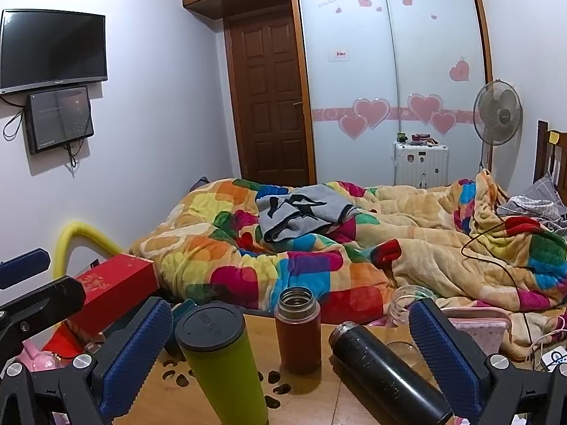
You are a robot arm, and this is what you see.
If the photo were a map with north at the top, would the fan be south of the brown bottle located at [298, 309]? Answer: No
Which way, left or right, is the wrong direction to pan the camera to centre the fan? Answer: Left
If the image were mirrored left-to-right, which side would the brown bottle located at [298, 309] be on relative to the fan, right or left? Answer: Right
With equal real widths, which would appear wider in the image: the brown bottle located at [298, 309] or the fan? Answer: The brown bottle
